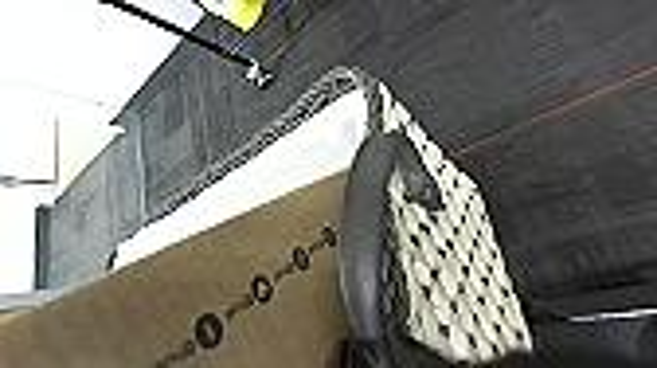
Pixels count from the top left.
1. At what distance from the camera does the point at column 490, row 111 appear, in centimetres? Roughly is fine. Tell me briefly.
In camera coordinates, the point at column 490, row 111 has a depth of 77 centimetres.
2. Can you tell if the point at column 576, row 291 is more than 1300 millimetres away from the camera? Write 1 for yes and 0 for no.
0
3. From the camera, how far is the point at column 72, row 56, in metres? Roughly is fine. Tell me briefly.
The z-distance from the camera to the point at column 72, row 56 is 1.49 metres.
